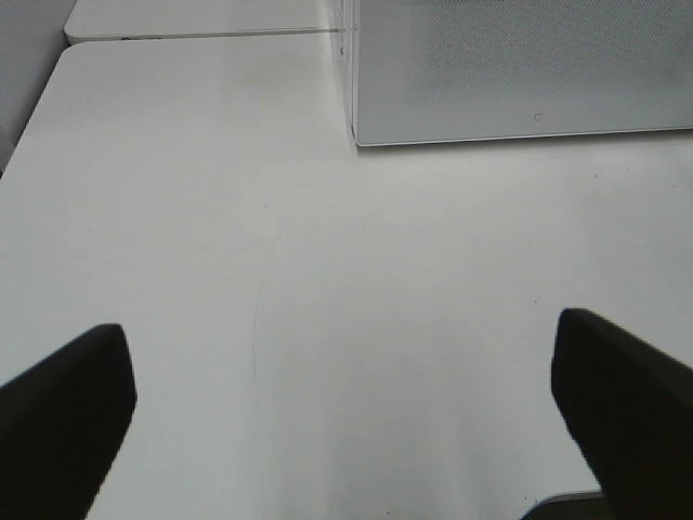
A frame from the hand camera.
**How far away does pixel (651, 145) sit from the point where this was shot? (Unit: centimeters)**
54.2 centimeters

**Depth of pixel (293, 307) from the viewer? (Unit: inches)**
16.6 inches

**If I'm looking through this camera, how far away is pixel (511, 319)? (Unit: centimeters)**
41.3 centimeters

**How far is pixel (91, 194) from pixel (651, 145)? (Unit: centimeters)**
54.9 centimeters

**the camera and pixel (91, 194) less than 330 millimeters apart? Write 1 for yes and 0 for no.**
0

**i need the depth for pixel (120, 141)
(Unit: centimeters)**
55.5 centimeters

